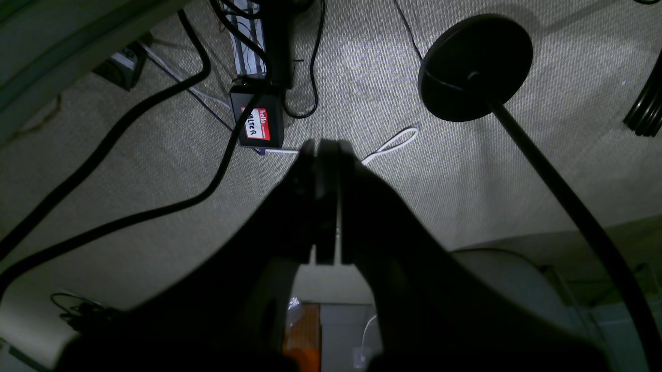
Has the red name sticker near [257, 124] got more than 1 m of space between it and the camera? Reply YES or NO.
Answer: NO
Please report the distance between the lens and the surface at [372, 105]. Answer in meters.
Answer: Roughly 0.658 m.
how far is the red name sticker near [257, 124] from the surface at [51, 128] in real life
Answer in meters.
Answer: Looks like 0.562 m.
